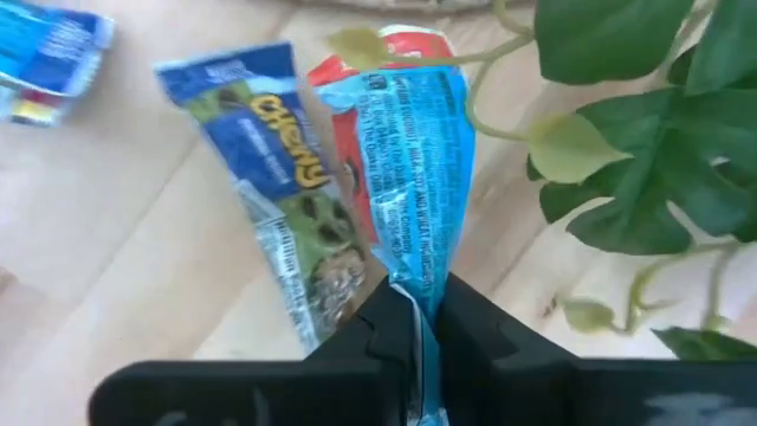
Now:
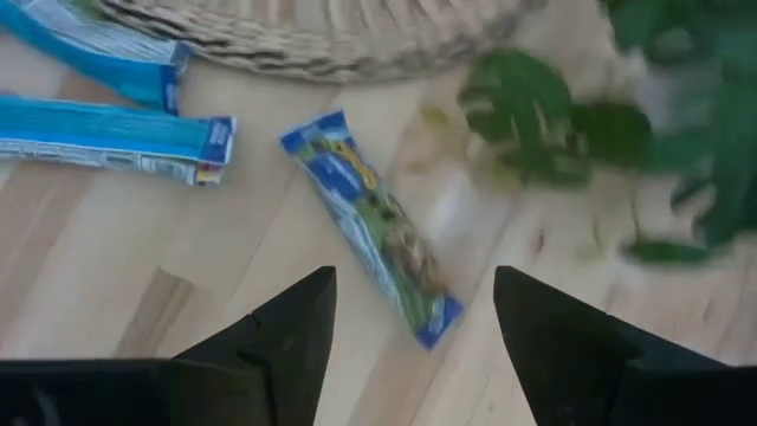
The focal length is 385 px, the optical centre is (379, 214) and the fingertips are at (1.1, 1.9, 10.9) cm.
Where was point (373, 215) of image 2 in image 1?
[306, 229]
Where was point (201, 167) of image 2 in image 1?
[26, 94]
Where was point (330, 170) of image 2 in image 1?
[242, 142]
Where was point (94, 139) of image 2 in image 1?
out of view
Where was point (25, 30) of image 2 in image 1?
out of view
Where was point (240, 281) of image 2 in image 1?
[91, 284]
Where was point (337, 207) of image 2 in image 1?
[251, 203]
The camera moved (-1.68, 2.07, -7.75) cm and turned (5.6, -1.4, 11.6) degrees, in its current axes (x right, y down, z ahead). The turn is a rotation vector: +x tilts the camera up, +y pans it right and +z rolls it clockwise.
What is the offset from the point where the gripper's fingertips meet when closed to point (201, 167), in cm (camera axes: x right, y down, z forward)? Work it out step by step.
In image 1: (26, 94)
Lens distortion: small
Without the rotation = (26, 94) rotated by (-5.6, 1.4, -11.6) degrees = (36, 205)
Disparity in x = 36 − 201 = -165 px
Pixels from centre = 36 − 379 = -343 px
Depth = (focal length × move right − pixels from centre × move ahead) ÷ disparity = (385 × (-1.68) − (-343) × (-7.75)) ÷ (-165) = (-646.8 − 2658.25) ÷ (-165) = -3305.05 ÷ (-165) = 20.0 cm
Right of the camera = (x − centre x) × depth ÷ focal length = (201 − 379) × 20.0 ÷ 385 = -9.2 cm
Down from the camera = (y − centre y) × depth ÷ focal length = (167 − 214) × 20.0 ÷ 385 = -2.4 cm
From the fingertips = (right, down, depth) − fingertips = (-9.2, -2.4, 20.0) − (1.1, 1.9, 10.9) = (-10.3, -4.3, 9.1) cm
Is that point where the fingertips would close? no
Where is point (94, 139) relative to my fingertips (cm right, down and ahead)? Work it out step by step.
In image 1: out of view, so can't triangulate
Estimated depth ≈ 18.9 cm
Right of the camera ≈ -14.2 cm
Down from the camera ≈ -3.8 cm
From the fingertips = (right, down, depth) − fingertips = (-14.2, -3.8, 18.9) − (1.1, 1.9, 10.9) = (-15.3, -5.7, 8.0) cm
Is that point where the fingertips would close? no
